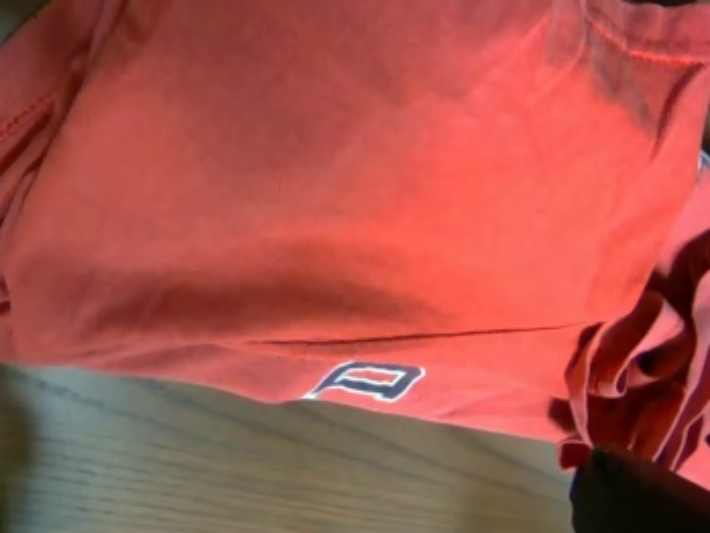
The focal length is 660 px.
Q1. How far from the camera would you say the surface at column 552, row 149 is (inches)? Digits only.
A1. 8.0

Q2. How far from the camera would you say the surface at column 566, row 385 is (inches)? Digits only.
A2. 11.7

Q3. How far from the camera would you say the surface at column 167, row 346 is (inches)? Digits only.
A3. 7.8

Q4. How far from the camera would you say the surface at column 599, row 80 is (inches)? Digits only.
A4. 7.8

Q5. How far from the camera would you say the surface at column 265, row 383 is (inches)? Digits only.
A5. 9.0

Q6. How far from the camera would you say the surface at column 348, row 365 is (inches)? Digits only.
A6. 9.3

